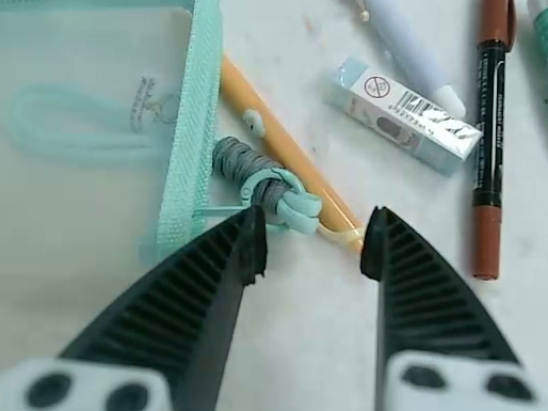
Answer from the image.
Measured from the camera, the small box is 0.191 m away.
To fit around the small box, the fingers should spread 0.021 m.
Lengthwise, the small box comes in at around 0.061 m.
